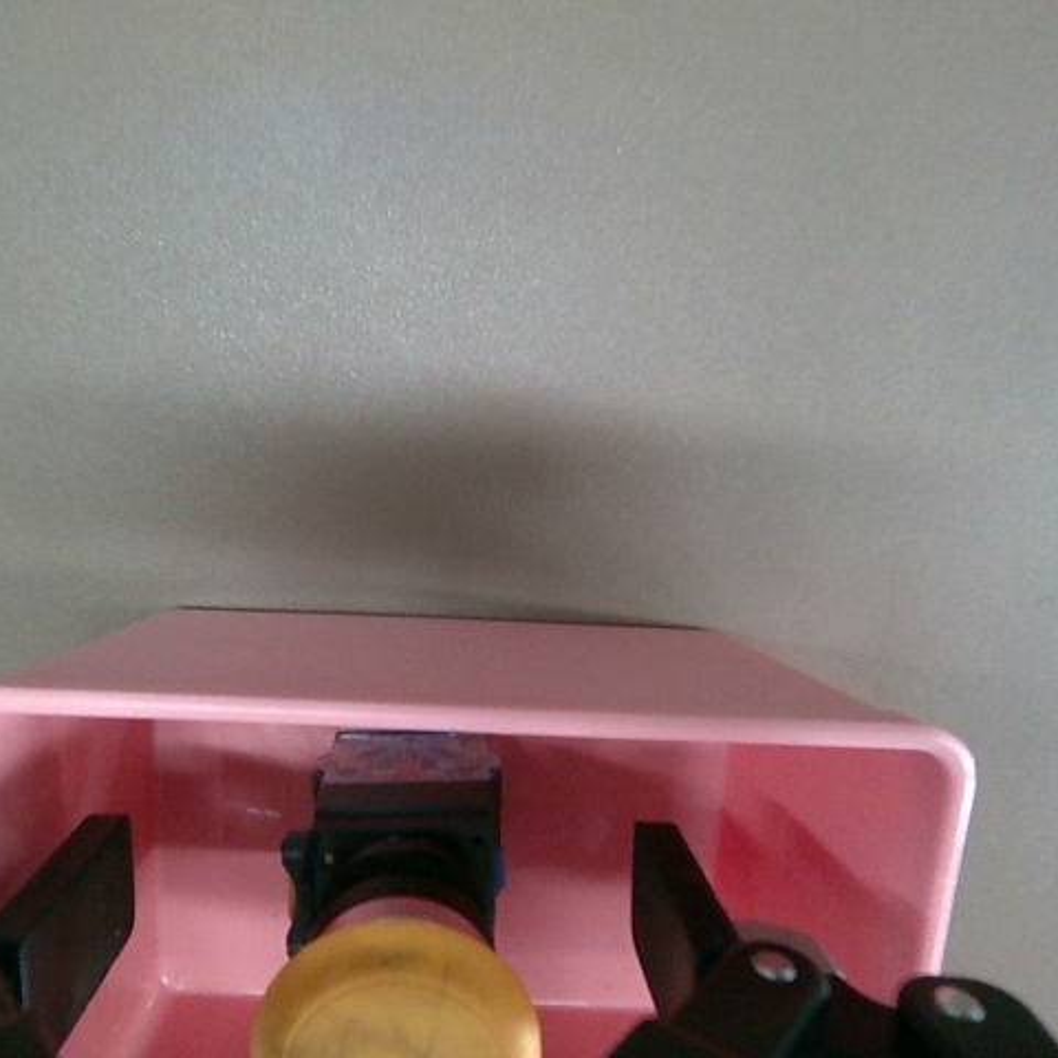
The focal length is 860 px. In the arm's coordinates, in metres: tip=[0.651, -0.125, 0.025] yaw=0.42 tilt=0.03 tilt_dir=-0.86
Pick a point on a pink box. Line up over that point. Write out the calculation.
Pink box: pixel (821, 805)
Where the gripper would land: (396, 776)
Gap right in the picture ≈ 0.080 m
Gap up in the picture ≈ 0.009 m (measured parallel to the ground, though from here the point appears below the landing spot)
Picture right, in the arm's axes = (cos(yaw), sin(yaw)) = (cos(0.42), sin(0.42)) = (0.913, 0.408)
Picture up, in the arm's axes = (-sin(yaw), cos(yaw)) = (-0.408, 0.913)
Move = gap right × picture right + gap up × picture up = 0.080 × (0.913, 0.408) + 0.009 × (-0.408, 0.913) = (0.069, 0.041) m
New position = tip + move = (0.651, -0.125) + (0.069, 0.041) = (0.720, -0.084) m
Distance to move = √(0.069² + 0.041²) = 0.080 m
Lined up before the move (within 0.02 m)? 0.080 ≥ 0.02, so no
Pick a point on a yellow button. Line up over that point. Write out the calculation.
Yellow button: pixel (393, 986)
Where the gripper would land: (396, 776)
Gap right in the picture ≈ 0.003 m
Gap up in the picture ≈ 0.010 m (measured parallel to the ground, though from here the point appears below the landing spot)
Picture right, in the arm's axes = (cos(yaw), sin(yaw)) = (cos(0.42), sin(0.42)) = (0.913, 0.408)
Picture up, in the arm's axes = (-sin(yaw), cos(yaw)) = (-0.408, 0.913)
Move = gap right × picture right + gap up × picture up = 0.003 × (0.913, 0.408) + 0.010 × (-0.408, 0.913) = (-0.001, 0.010) m
New position = tip + move = (0.651, -0.125) + (-0.001, 0.010) = (0.650, -0.115) m
Distance to move = √((-0.001)² + 0.010²) = 0.010 m
Lined up before the move (within 0.02 m)? 0.010 < 0.02, so yes
